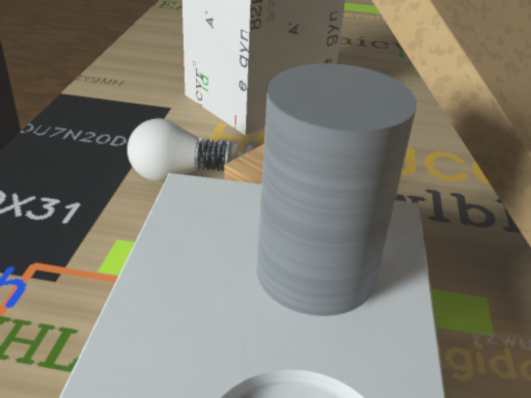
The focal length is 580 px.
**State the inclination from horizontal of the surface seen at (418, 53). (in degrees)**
90 degrees.

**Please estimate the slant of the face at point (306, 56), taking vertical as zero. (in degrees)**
0 degrees.

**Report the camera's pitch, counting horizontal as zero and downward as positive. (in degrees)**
36 degrees.

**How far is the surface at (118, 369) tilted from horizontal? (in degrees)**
0 degrees.

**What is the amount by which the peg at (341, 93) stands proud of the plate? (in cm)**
5.7 centimeters.

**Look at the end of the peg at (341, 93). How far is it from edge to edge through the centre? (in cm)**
3.5 centimeters.

